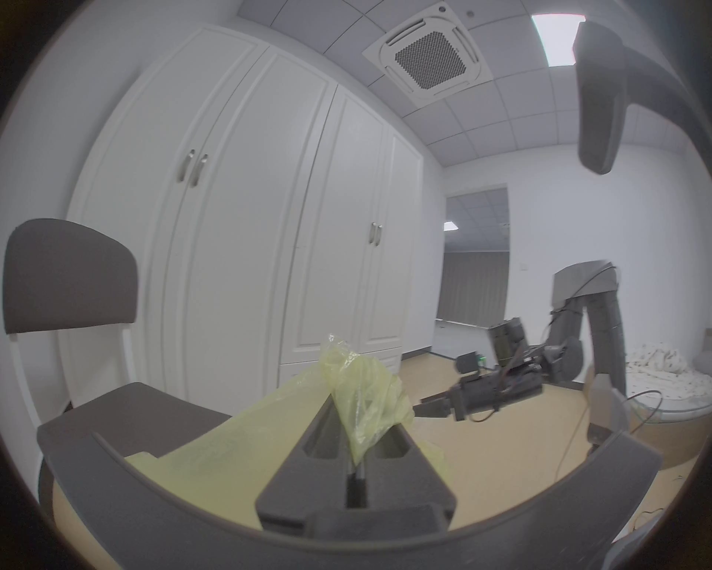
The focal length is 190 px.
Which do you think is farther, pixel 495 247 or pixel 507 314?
pixel 495 247

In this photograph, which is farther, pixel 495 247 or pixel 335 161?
pixel 495 247

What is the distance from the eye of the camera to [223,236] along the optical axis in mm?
509

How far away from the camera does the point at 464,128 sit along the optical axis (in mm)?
1786

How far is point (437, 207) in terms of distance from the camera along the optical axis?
255.1cm

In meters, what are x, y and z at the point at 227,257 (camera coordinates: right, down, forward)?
(-0.397, -0.087, 0.524)

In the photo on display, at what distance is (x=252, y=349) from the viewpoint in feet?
1.950

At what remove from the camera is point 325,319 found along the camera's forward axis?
0.787 meters

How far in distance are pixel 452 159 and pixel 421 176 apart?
6.502 feet

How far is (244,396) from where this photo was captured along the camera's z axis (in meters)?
0.573

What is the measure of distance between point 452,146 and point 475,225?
2.787 metres

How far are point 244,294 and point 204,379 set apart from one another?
12.61 inches

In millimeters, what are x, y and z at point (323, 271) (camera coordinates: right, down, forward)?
(-129, -56, 765)

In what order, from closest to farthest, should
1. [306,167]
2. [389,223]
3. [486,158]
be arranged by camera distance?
[306,167] < [389,223] < [486,158]

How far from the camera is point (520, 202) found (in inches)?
71.65

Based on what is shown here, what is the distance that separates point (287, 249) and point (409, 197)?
852 millimetres

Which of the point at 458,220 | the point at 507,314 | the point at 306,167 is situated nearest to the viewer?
the point at 306,167

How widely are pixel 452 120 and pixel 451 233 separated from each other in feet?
11.033

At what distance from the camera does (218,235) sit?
1.639ft

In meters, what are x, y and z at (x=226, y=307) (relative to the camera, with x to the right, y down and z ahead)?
(-0.406, 0.067, 0.534)

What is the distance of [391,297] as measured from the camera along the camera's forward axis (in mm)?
1068

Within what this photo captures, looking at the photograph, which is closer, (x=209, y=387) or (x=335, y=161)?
(x=209, y=387)

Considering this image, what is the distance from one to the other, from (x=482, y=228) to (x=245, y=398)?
5654 millimetres
